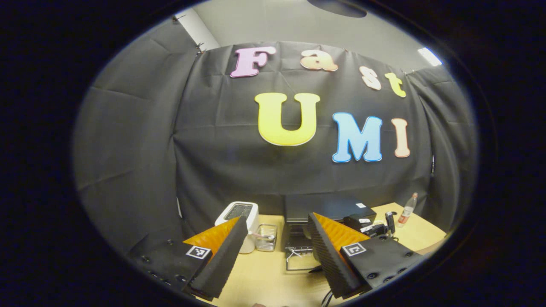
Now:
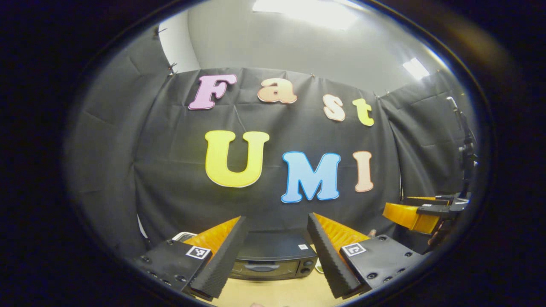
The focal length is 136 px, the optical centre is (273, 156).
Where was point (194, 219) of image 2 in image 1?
[244, 186]
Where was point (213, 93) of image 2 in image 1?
[255, 62]
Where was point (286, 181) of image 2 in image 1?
[337, 140]
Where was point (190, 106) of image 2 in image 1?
[232, 75]
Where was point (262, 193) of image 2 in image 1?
[315, 153]
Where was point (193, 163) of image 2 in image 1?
[243, 125]
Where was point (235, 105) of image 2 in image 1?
[280, 72]
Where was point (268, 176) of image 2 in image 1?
[319, 135]
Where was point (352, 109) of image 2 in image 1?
[385, 81]
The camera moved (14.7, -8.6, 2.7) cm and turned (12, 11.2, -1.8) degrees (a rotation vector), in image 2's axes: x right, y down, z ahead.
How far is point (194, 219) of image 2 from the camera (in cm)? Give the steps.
In image 1: (244, 186)
Lens distortion: too large to triangulate
Depth by eye ≈ 62.7 cm
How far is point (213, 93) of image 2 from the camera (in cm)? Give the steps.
In image 1: (255, 62)
Lens distortion: too large to triangulate
Depth by eye ≈ 74.9 cm
